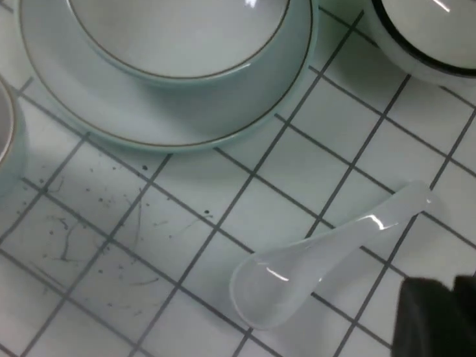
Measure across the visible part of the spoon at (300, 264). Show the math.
True span ≈ 14.7 cm
Edges: (235, 310), (420, 182)
Span in pixels = sqrt((420 - 235)^2 + (310 - 182)^2) = 225 px
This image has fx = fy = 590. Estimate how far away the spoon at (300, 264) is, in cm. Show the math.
Depth = focal length * true span / span in pixels = 590 * 14.7 / 225 = 38.5 cm
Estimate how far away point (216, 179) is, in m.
0.368
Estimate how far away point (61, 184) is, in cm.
35.0
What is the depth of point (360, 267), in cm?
36.8
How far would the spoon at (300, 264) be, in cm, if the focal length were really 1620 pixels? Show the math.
Depth = focal length * true span / span in pixels = 1620 * 14.7 / 225 = 105.8 cm
